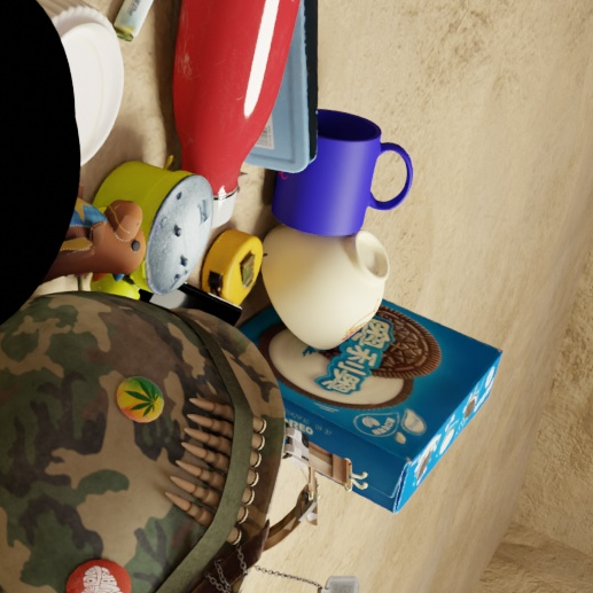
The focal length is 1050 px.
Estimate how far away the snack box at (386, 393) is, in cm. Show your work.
Edges: (240, 328), (458, 436)
True size ≈ 21.8 cm
Size in the image = √((458 - 240)² + (436 - 328)²) = 243 px
Depth = focal length × true size / size in the image = 1050 × 21.8 / 243 = 94.2 cm
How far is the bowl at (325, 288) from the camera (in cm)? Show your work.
Edges: (261, 276), (388, 276)
True size ≈ 10.9 cm
Size in the image = 388 - 261 = 127 px
Depth = focal length × true size / size in the image = 1050 × 10.9 / 127 = 90.1 cm
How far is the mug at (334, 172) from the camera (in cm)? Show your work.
Edges: (374, 122), (302, 232)
True size ≈ 11.0 cm
Size in the image = √((374 - 302)² + (232 - 122)²) = 131 px
Depth = focal length × true size / size in the image = 1050 × 11.0 / 131 = 88.2 cm
